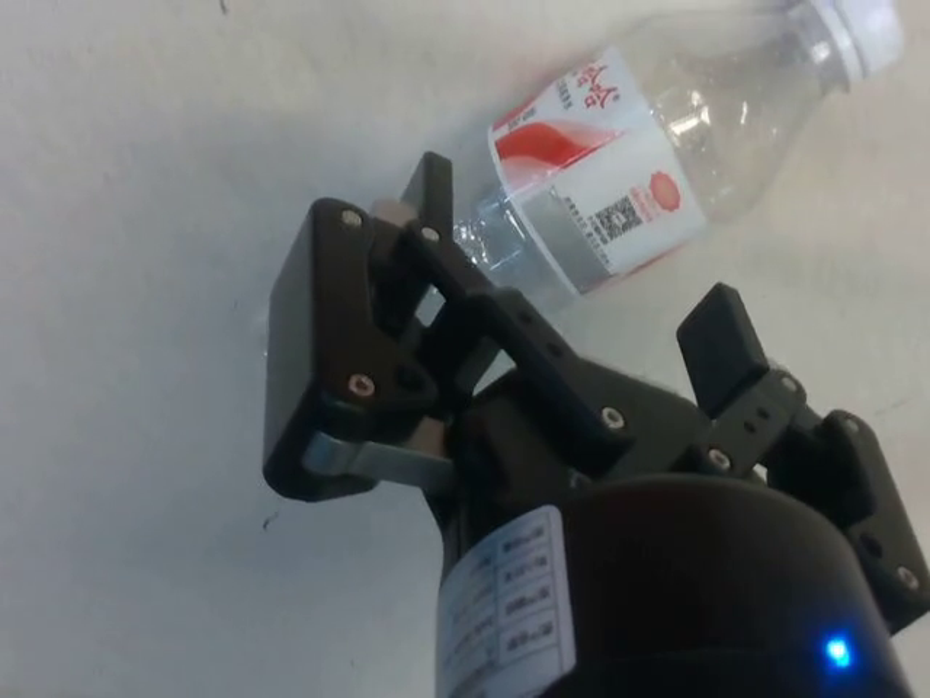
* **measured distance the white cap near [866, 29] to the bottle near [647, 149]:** 7 centimeters
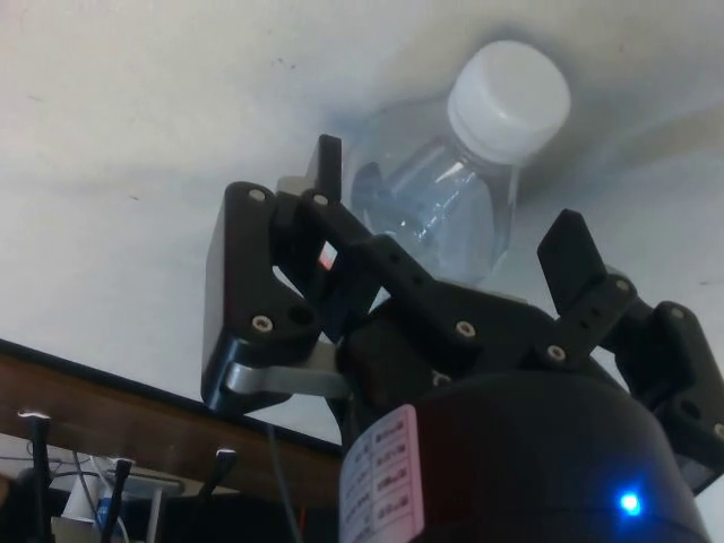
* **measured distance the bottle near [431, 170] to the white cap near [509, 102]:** 5 centimeters
